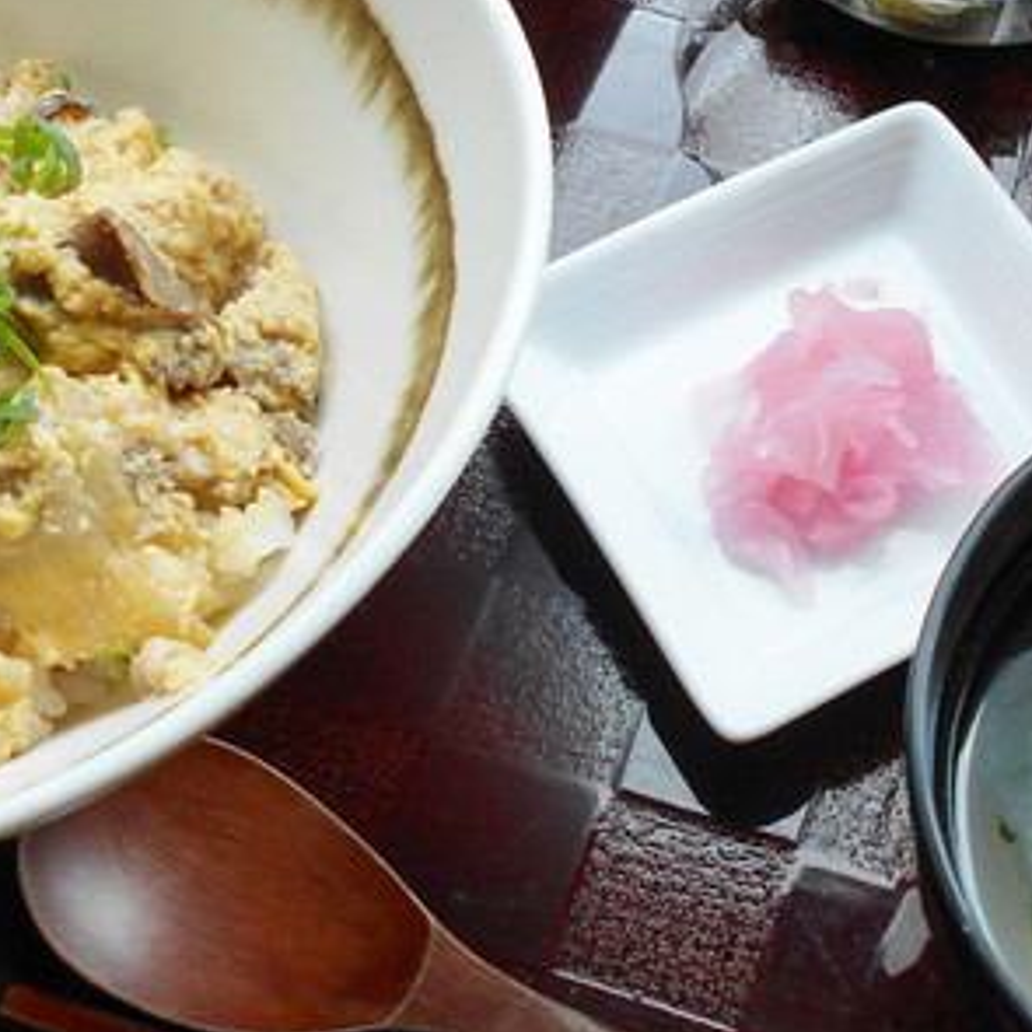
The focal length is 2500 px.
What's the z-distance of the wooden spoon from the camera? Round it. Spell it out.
thirty centimetres

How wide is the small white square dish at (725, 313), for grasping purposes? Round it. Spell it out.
eight centimetres

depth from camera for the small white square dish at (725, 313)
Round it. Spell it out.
thirty-seven centimetres

